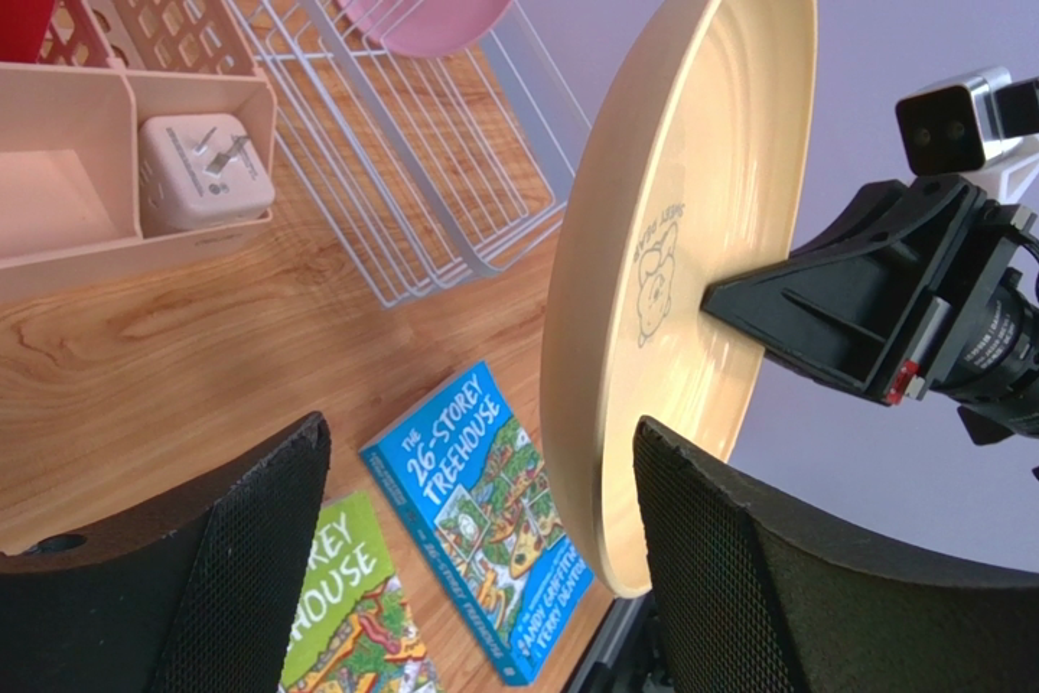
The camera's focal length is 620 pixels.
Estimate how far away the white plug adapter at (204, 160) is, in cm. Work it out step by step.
True size ≈ 6.2 cm
Opposite edges: (201, 114), (210, 228)
Size in pixels = √((210 − 201)² + (228 − 114)²) = 114 px
Distance = focal length × true size / size in pixels = 620 × 6.2 / 114 = 33.7 cm
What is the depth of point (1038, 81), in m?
0.263
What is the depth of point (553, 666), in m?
0.471
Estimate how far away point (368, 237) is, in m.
0.489
